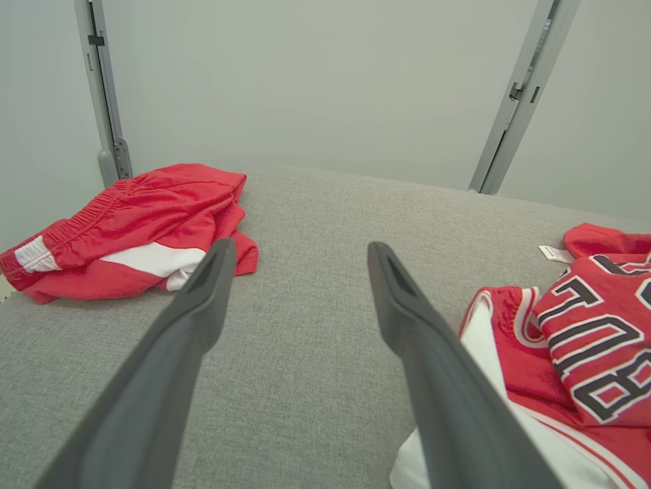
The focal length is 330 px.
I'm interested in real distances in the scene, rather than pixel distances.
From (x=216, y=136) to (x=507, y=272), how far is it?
0.76 metres

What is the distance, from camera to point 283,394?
0.694 ft

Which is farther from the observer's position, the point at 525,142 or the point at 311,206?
the point at 525,142

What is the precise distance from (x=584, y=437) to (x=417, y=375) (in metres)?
0.20

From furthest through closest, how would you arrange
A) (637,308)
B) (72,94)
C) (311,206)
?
(72,94) > (311,206) > (637,308)

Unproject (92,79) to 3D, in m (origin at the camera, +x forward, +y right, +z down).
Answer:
(0.671, -0.521, -0.370)

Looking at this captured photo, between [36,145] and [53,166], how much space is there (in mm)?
57

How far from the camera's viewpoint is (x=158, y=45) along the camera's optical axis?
28.95 inches

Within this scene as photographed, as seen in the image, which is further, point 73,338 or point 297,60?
point 297,60

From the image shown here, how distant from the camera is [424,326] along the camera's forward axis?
0.252ft

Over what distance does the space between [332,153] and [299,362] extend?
0.71 meters

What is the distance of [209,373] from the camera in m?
0.21

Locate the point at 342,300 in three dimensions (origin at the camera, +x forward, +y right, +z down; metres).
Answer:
(0.278, 0.013, 0.046)

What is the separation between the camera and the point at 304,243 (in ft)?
1.09

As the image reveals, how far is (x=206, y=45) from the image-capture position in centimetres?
73.5

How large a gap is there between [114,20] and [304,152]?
1.812 feet

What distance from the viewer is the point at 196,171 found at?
363mm

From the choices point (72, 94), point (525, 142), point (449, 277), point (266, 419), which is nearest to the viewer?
point (266, 419)

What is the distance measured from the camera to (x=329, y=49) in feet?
2.41

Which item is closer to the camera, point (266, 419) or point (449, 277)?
point (266, 419)

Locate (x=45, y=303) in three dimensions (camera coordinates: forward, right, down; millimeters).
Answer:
(238, -222, 47)

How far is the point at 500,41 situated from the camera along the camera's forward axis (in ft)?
2.35

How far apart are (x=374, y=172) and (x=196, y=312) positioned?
84.8cm
